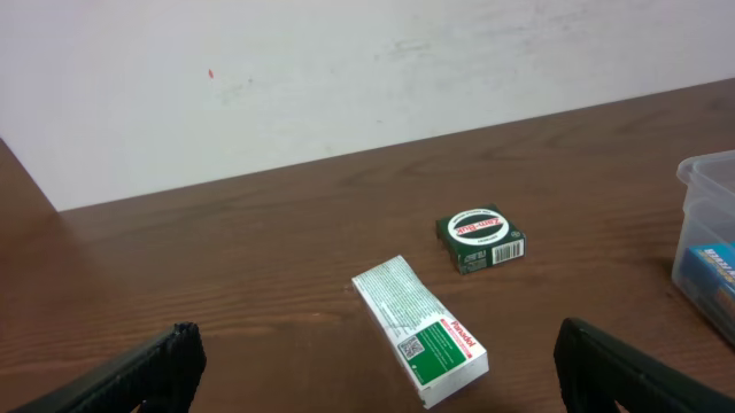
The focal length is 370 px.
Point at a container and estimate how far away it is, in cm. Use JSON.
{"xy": [703, 275], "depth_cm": 25.0}
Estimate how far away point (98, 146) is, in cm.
59.3
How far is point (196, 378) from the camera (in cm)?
9.4
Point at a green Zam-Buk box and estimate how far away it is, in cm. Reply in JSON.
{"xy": [484, 240], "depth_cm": 33.5}
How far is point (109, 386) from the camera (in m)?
0.06
